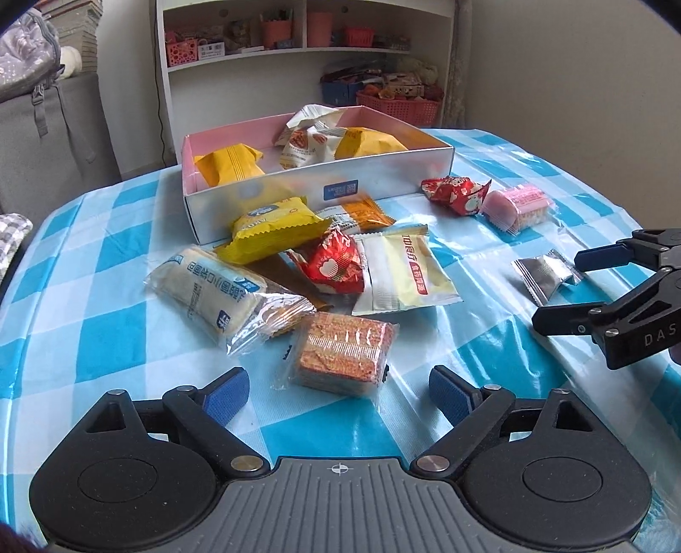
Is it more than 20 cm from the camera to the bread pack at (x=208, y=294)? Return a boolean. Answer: False
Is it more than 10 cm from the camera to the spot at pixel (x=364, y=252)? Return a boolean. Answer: True
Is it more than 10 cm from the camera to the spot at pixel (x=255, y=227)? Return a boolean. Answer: True
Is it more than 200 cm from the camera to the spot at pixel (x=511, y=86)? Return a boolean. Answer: False
